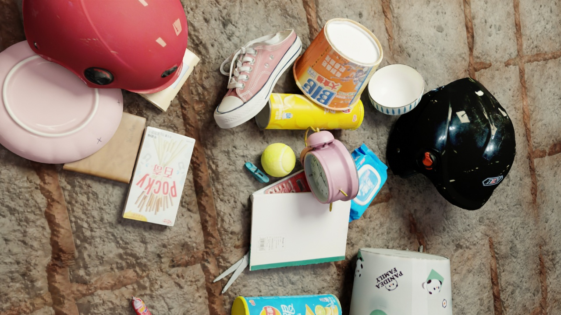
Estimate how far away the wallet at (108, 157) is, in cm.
64.7
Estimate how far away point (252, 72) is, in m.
0.672
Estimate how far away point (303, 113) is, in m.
0.756
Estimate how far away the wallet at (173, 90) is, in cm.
68.3
